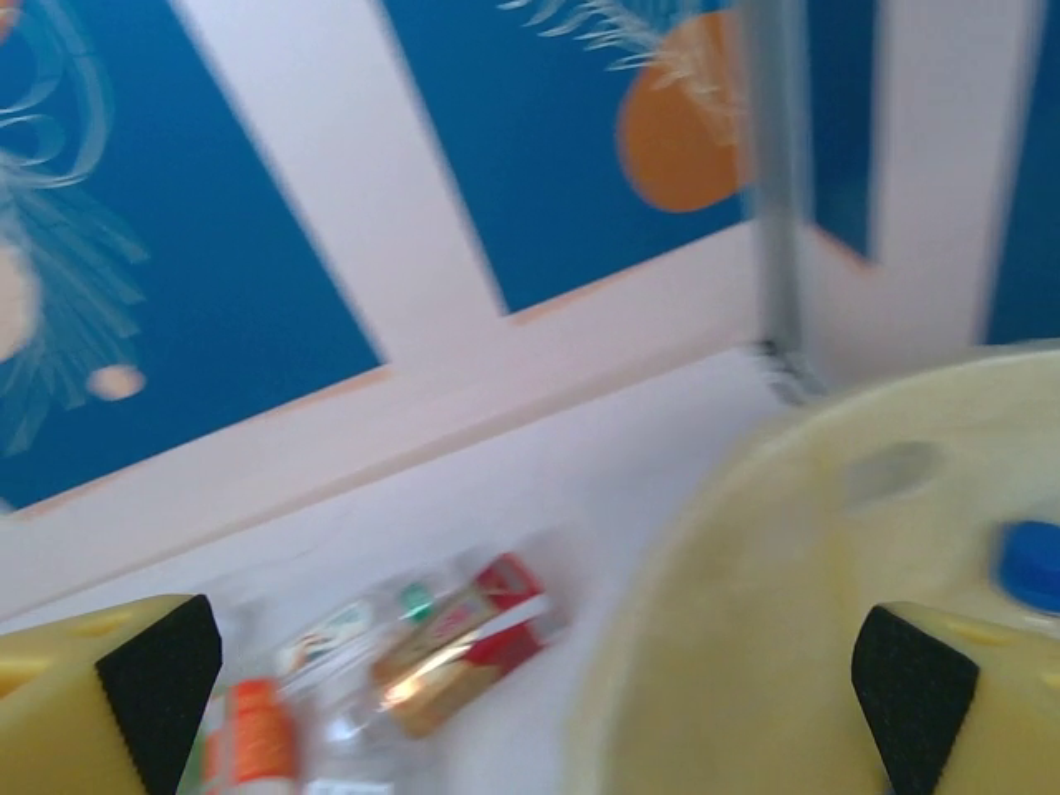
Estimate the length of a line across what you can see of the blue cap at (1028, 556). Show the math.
Physical size ~ 3.2 cm
Endpoints: (1028, 520), (1028, 605)
Size in pixels = 605 - 520 = 85 px
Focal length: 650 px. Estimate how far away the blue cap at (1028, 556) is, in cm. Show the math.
Depth = focal length * physical size / size in pixels = 650 * 3.2 / 85 = 24.5 cm
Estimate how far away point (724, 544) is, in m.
0.202
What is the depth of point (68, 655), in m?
0.072
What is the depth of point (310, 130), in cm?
49.3
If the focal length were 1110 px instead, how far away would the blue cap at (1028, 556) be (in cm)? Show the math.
Depth = focal length * physical size / size in pixels = 1110 * 3.2 / 85 = 41.8 cm
